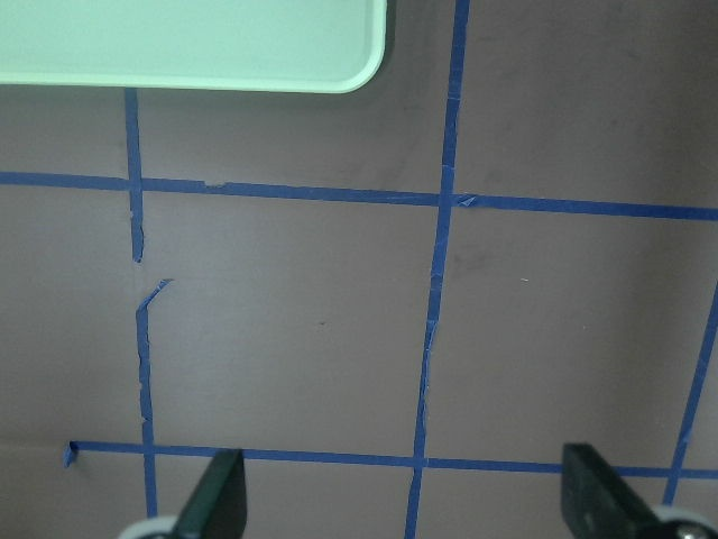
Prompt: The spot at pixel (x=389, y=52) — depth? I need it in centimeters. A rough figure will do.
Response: 38 cm

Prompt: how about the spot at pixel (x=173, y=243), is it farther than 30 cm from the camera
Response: Yes

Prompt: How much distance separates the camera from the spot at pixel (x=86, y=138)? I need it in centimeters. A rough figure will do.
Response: 40 cm

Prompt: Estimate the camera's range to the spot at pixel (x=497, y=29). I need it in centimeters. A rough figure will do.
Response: 38 cm

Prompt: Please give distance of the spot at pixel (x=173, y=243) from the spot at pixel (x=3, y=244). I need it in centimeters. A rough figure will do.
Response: 14 cm

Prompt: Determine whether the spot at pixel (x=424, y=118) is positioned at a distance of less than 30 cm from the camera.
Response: No

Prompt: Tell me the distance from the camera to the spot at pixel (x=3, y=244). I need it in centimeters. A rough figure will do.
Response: 42 cm

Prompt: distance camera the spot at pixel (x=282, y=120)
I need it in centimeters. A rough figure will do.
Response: 40 cm

